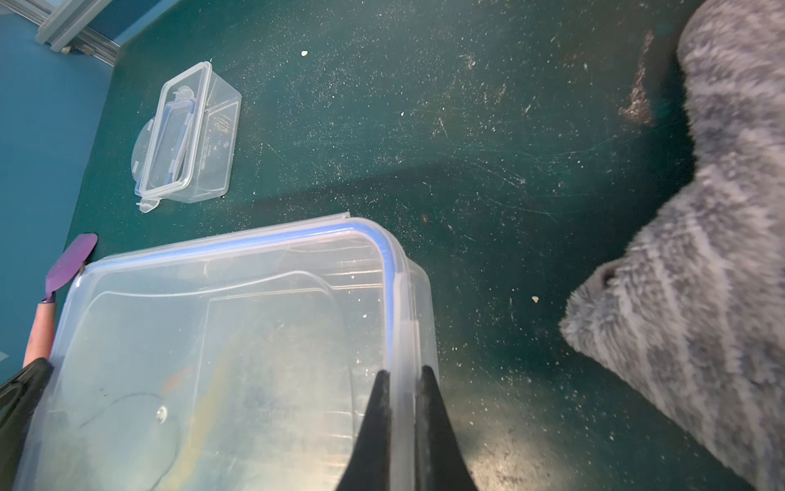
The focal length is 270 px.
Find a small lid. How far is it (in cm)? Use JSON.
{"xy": [167, 171], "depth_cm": 30.4}
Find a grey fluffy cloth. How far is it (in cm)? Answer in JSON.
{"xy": [677, 314], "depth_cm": 9.9}
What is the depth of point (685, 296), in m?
0.097
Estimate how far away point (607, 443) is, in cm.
13.1
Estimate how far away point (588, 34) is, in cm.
17.3
